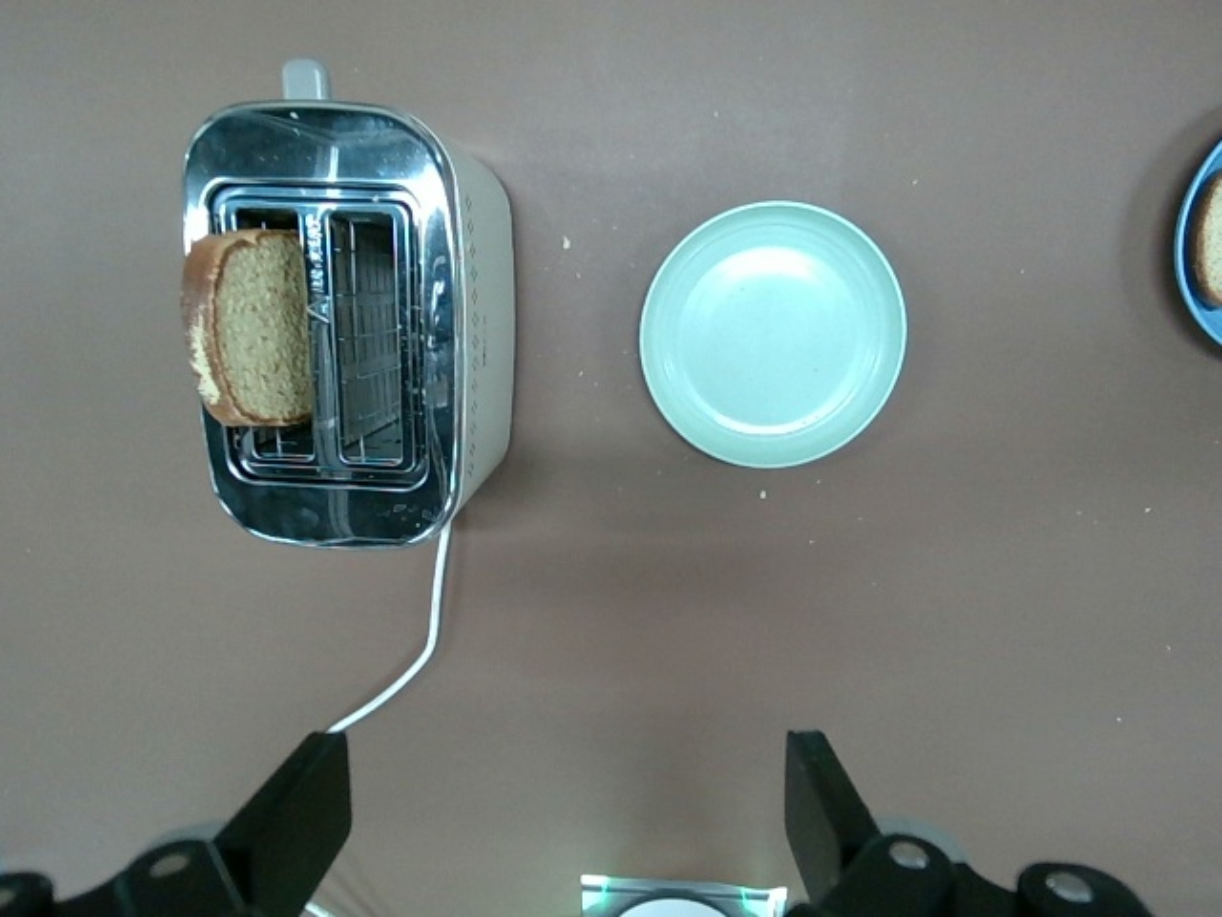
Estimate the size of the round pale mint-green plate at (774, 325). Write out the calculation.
Actual span ≈ 19.9 cm
Edge pixels: (640, 335), (905, 335)
Span in pixels = 905 - 640 = 265 px
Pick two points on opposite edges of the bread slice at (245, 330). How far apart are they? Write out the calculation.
Actual span ≈ 10.0 cm
Edge pixels: (240, 232), (251, 424)
Span in pixels = √((251 - 240)² + (424 - 232)²) = 192 px
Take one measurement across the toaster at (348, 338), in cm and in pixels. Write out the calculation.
Actual span ≈ 24.2 cm
Edge pixels: (348, 104), (348, 545)
Span in pixels = 545 - 104 = 441 px
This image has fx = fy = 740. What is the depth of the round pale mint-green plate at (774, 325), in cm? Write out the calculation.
Depth = focal length · actual span / span in pixels = 740 · 19.9 / 265 = 55.6 cm
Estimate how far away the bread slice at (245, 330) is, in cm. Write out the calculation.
Depth = focal length · actual span / span in pixels = 740 · 10.0 / 192 = 38.5 cm
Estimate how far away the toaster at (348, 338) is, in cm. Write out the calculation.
Depth = focal length · actual span / span in pixels = 740 · 24.2 / 441 = 40.6 cm
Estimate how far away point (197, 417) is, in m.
0.61
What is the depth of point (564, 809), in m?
0.69
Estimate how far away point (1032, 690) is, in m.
0.64
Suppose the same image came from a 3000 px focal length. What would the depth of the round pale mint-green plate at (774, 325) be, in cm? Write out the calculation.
Depth = focal length · actual span / span in pixels = 3000 · 19.9 / 265 = 225.3 cm
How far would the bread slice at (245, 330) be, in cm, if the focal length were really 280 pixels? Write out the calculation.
Depth = focal length · actual span / span in pixels = 280 · 10.0 / 192 = 14.6 cm
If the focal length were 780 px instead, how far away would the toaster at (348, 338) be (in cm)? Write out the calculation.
Depth = focal length · actual span / span in pixels = 780 · 24.2 / 441 = 42.8 cm
